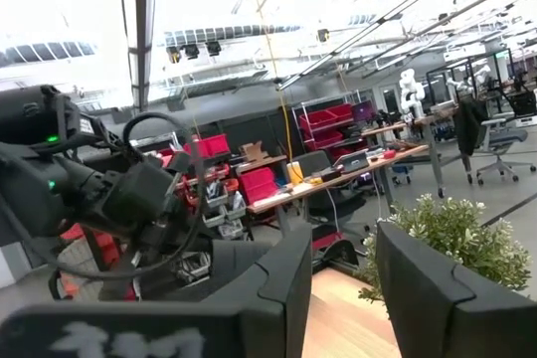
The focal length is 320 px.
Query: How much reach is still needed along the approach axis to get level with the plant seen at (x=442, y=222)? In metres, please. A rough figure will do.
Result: 0.23 metres.
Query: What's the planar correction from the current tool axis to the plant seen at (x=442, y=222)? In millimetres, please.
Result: Right 137 millimetres and down 117 millimetres.
